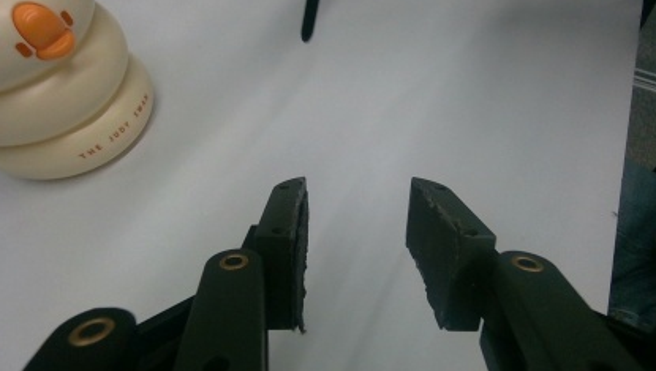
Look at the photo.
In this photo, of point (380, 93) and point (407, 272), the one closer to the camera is point (407, 272).
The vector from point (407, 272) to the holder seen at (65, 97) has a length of 19.1cm.
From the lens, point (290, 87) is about 24.1cm away.
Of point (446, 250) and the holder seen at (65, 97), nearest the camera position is point (446, 250).
